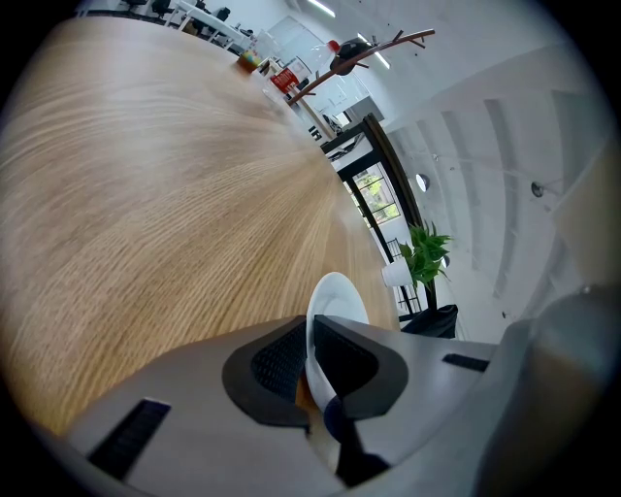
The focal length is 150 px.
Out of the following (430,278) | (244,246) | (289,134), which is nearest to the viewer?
(244,246)

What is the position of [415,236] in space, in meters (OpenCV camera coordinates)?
(0.366, -0.038, 0.445)

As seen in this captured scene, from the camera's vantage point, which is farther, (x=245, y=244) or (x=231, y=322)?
(x=245, y=244)

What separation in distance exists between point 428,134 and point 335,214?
5496 millimetres

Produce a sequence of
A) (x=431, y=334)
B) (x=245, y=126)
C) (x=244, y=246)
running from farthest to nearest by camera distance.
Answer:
(x=431, y=334) → (x=245, y=126) → (x=244, y=246)

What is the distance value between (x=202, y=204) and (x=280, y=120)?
303 millimetres

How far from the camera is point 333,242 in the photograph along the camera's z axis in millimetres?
225

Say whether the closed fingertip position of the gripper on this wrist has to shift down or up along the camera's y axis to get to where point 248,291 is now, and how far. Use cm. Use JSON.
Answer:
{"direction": "up", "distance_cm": 2.6}

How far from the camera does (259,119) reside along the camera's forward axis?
0.178m

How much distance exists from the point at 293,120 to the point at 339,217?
32.5 centimetres

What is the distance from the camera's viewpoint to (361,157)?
1.921 feet

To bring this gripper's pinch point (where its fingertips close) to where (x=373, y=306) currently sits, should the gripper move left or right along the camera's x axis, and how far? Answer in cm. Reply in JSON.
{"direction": "right", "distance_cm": 12.2}

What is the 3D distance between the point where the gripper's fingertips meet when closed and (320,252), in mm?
83

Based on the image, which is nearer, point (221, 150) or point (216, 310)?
point (216, 310)

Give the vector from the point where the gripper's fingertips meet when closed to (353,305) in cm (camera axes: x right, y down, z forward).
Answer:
(4.5, 1.8, 5.9)

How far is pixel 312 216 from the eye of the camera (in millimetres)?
198

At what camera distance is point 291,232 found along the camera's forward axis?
0.473ft

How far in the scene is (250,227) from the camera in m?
0.104

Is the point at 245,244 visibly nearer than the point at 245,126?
Yes

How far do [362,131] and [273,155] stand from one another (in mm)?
578

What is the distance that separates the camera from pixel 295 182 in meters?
0.194

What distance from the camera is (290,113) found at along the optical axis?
1.187ft

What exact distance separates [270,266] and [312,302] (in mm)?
47

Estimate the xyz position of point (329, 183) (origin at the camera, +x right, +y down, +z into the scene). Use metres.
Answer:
(0.048, -0.160, 0.350)

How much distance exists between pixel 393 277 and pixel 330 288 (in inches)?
16.56

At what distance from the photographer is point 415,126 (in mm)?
3247

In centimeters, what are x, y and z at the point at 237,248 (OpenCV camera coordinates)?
(-4.7, 0.0, 8.9)
